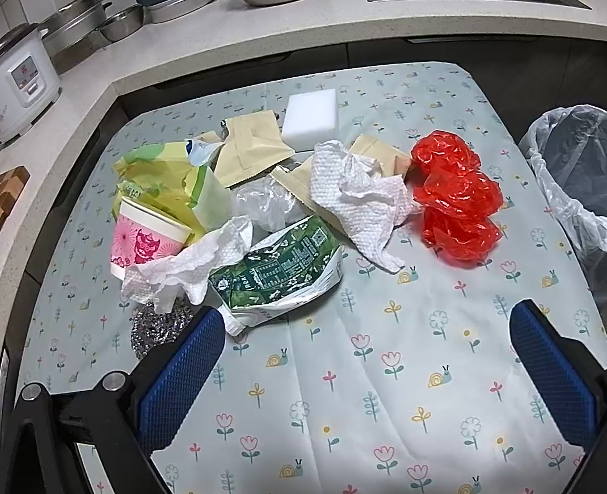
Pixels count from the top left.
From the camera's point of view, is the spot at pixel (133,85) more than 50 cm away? yep
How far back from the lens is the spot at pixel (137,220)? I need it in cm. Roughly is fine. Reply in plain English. The photo places the spot at pixel (137,220) at a depth of 33 cm.
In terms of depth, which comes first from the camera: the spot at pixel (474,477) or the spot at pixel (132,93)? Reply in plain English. Comparing the spot at pixel (474,477) and the spot at pixel (132,93), the smaller distance from the camera belongs to the spot at pixel (474,477).
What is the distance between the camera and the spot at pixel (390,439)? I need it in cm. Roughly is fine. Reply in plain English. Looking through the camera, the spot at pixel (390,439) is about 23 cm away.
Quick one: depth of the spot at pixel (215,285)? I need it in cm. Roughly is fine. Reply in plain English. The distance from the camera to the spot at pixel (215,285) is 29 cm.
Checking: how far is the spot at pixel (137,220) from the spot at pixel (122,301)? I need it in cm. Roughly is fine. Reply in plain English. Measured in 3D, the distance from the spot at pixel (137,220) to the spot at pixel (122,301) is 10 cm.
